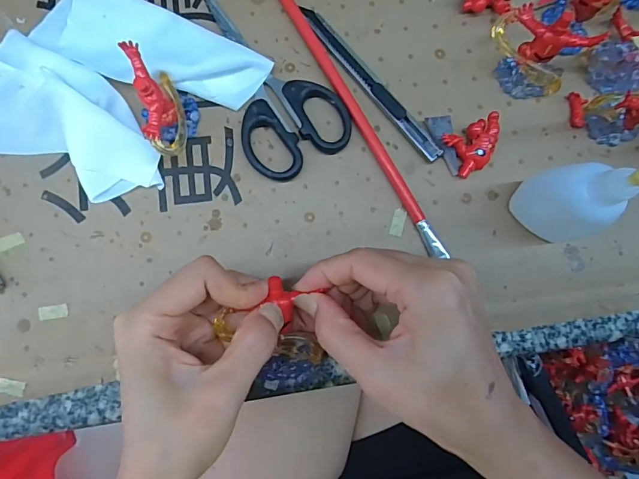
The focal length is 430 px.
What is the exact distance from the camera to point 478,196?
0.274m

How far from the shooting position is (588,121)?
0.284 meters

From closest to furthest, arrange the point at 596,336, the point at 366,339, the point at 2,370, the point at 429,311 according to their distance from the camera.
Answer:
the point at 429,311, the point at 366,339, the point at 2,370, the point at 596,336

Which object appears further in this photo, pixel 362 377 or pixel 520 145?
pixel 520 145

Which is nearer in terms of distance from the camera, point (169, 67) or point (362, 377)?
point (362, 377)

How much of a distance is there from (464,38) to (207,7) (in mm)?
173

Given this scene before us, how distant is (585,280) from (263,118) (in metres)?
0.226

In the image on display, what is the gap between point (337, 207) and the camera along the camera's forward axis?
0.879ft

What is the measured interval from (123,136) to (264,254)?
107 millimetres

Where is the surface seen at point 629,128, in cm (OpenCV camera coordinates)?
(20.3, -7.3, 28.1)

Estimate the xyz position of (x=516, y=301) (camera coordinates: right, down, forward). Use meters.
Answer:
(0.123, 0.039, 0.269)

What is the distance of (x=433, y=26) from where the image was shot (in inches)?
11.45

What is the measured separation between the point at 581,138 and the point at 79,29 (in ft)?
1.092

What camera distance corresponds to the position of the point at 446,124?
0.274 meters

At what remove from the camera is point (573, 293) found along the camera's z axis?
10.70 inches

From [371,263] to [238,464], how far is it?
22.1 centimetres

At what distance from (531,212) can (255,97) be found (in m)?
0.183

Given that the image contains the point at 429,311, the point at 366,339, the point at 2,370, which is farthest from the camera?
the point at 2,370

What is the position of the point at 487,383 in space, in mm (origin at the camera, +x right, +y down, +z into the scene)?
(72, 62, 185)

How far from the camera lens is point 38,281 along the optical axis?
25.1cm

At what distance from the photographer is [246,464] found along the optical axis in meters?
0.328

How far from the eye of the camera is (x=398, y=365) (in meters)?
0.189

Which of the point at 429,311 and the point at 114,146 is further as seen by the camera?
the point at 114,146
